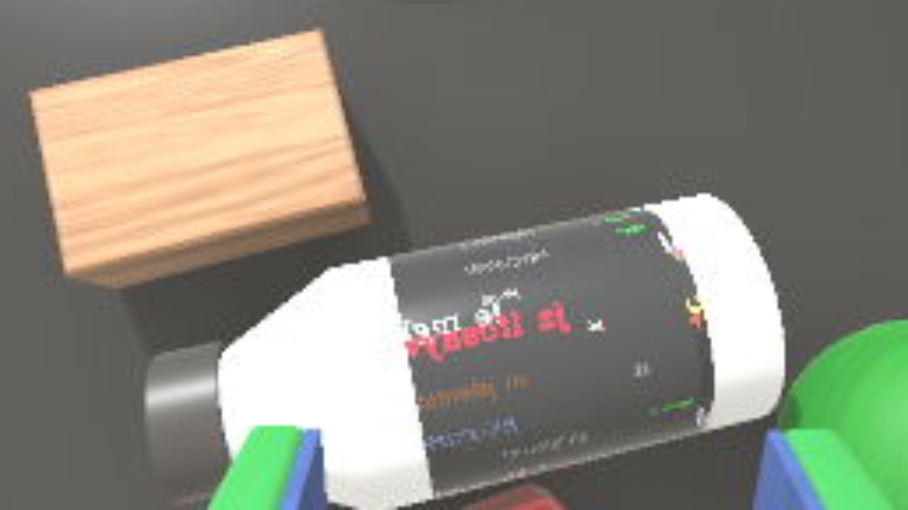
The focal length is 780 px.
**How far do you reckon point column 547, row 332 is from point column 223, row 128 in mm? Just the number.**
81

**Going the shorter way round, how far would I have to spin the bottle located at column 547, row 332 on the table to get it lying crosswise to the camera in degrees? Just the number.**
12

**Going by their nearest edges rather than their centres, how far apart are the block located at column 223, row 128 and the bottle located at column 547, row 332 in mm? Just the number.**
12

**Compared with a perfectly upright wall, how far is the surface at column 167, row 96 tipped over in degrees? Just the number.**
90

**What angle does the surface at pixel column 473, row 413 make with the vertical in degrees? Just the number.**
70

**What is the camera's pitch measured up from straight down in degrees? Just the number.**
8

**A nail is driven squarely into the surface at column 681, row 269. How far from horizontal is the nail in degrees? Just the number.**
69

